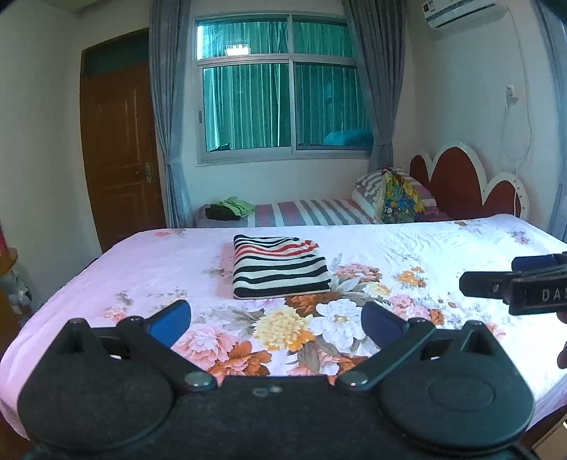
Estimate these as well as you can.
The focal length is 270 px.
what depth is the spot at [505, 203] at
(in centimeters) Looks like 115.0cm.
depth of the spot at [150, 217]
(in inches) It's 84.0in away.
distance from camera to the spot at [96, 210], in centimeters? It's about 206.8cm away.
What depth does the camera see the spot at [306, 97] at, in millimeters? Approximately 2075mm.
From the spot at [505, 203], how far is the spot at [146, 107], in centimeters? Roughly 272.6cm.
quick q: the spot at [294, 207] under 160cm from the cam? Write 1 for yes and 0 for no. 0
